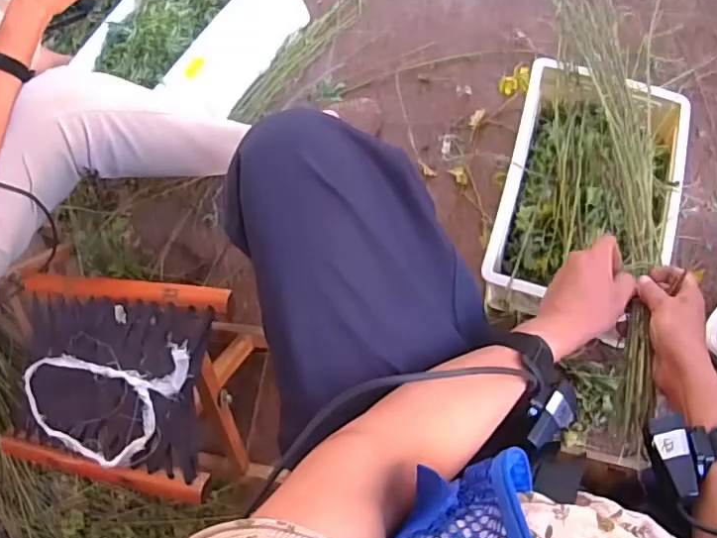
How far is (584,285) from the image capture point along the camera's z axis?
52.0 cm

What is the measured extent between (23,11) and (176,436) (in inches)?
20.90

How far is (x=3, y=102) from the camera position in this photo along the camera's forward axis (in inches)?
23.23

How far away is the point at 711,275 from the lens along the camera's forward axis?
81.9 centimetres

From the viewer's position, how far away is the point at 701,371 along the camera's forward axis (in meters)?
0.447

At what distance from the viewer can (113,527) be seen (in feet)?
2.772

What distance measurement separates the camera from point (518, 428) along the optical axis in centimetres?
46.1

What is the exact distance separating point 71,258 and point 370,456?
2.798 feet

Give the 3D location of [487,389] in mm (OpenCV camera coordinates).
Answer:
(96, 88, 437)

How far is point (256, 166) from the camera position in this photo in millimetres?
455

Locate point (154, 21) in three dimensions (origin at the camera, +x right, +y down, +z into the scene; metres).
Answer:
(-0.334, -0.430, 0.936)

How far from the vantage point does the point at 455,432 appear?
40.9 cm

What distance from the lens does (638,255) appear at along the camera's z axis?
58.2 cm

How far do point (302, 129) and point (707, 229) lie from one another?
70.8 centimetres

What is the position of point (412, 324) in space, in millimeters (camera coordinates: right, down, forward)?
(42, 42, 462)
